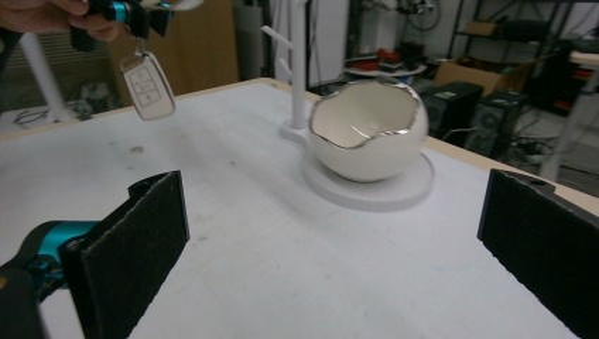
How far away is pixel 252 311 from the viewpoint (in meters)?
0.23

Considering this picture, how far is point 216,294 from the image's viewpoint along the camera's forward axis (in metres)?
0.25

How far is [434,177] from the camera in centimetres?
39.2

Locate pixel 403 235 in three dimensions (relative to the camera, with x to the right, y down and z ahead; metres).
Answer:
(0.103, 0.065, 0.304)

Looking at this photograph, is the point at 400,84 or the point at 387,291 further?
the point at 400,84

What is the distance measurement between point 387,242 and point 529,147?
1.81 metres

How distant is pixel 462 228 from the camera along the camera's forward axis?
12.24 inches

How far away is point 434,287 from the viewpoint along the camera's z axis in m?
0.25

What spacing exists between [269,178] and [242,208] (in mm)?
65

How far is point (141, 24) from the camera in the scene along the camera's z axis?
0.849 ft

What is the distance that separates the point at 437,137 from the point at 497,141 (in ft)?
0.98

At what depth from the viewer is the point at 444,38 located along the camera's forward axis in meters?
2.93

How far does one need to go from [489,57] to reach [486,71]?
1.634ft

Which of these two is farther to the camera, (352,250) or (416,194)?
(416,194)

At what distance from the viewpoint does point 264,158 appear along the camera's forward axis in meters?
0.43

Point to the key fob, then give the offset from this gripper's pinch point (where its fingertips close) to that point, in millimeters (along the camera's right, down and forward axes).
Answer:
(147, 88), offset (-153, -84, 179)

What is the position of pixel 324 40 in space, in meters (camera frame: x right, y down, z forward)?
(0.179, -0.916, 2.178)
